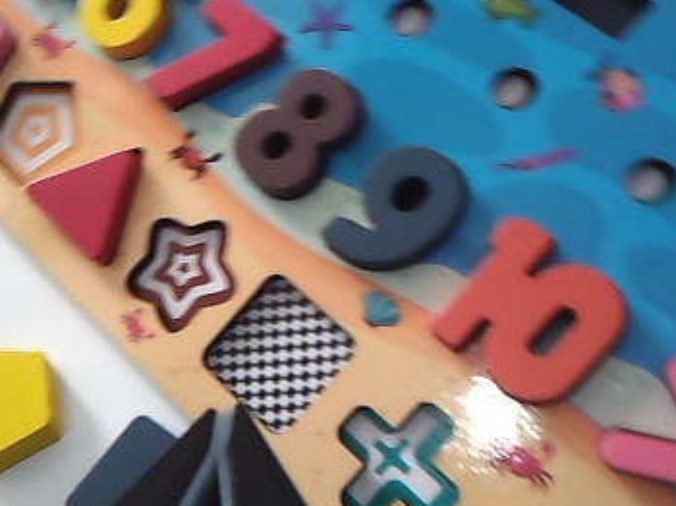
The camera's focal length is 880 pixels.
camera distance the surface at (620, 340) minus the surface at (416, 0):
-3.9 cm
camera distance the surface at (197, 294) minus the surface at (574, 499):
3.5 cm
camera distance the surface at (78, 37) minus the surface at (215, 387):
3.9 cm
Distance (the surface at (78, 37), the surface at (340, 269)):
11.8 cm
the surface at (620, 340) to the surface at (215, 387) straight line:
10.6 cm
